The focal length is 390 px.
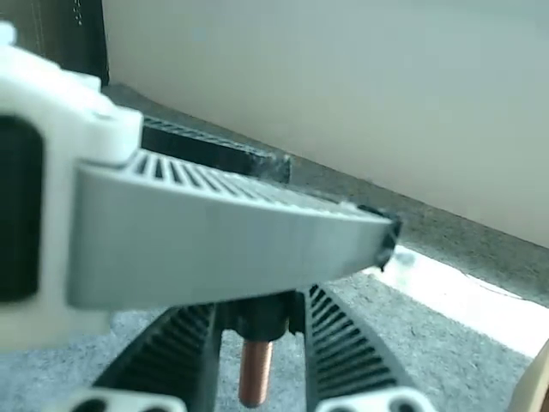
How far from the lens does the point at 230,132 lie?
599mm

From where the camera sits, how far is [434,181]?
46.1 cm

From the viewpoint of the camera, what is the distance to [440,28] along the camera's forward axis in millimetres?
399

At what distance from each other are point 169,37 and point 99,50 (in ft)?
0.539

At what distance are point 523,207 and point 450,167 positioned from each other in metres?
0.085

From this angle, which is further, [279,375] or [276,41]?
[276,41]

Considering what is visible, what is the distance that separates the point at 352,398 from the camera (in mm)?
75

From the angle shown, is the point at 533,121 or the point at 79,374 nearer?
the point at 79,374

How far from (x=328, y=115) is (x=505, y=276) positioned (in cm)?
27.7

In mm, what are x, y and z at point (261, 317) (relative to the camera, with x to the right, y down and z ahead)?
(-7, 32, 113)

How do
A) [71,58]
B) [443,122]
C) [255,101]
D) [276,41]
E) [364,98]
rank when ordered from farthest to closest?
[71,58] → [255,101] → [276,41] → [364,98] → [443,122]

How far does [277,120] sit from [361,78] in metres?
0.139

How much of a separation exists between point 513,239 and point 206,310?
0.420 m

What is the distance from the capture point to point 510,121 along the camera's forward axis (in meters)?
0.395

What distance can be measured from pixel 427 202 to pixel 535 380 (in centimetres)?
28.3

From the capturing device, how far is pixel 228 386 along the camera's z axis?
0.777 feet

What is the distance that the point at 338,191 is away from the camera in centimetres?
47.1

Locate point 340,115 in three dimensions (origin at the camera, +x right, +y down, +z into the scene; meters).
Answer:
(0.073, -0.117, 0.496)

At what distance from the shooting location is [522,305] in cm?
33.6

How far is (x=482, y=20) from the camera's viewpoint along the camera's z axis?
0.376 metres

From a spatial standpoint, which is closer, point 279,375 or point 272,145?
point 279,375

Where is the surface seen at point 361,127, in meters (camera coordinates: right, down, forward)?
(0.097, -0.099, 0.486)

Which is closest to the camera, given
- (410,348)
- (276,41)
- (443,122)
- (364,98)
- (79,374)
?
(79,374)
